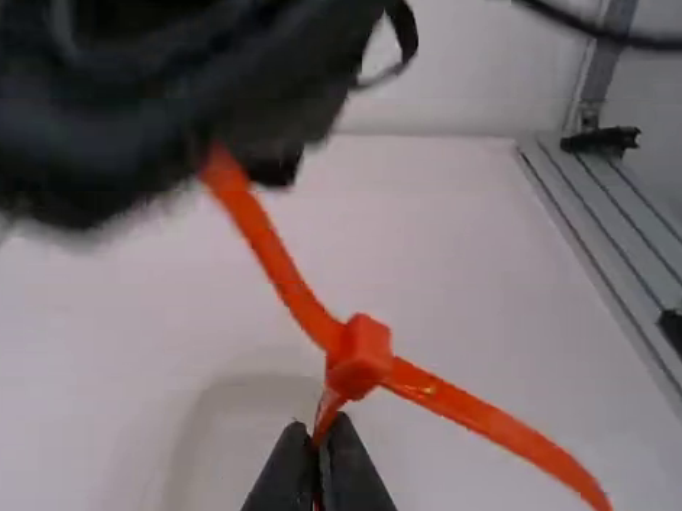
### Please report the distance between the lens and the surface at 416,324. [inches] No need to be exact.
22

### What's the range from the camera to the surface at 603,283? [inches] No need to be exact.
24

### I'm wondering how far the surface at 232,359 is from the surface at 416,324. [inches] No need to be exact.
7

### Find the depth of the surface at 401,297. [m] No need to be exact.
0.59

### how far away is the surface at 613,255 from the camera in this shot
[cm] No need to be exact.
64

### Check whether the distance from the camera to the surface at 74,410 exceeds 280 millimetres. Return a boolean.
true

